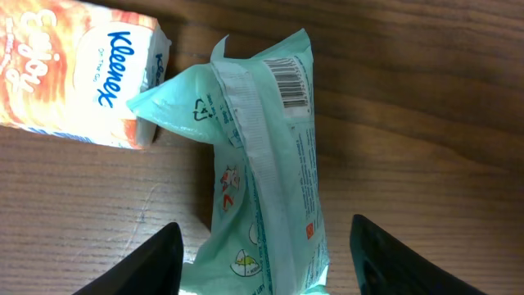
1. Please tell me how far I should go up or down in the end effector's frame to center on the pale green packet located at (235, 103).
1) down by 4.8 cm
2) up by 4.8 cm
2)
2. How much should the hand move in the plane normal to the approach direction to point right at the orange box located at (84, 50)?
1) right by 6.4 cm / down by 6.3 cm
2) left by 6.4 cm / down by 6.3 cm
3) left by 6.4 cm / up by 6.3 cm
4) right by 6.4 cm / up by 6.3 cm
3)
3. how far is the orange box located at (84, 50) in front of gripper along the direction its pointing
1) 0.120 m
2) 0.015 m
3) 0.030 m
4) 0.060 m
3)
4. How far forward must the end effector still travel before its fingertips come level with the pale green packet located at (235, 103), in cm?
1.1 cm
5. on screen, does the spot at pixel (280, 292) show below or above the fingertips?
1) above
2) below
2)
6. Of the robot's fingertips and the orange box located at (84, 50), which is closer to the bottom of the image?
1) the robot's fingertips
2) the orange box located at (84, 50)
1)
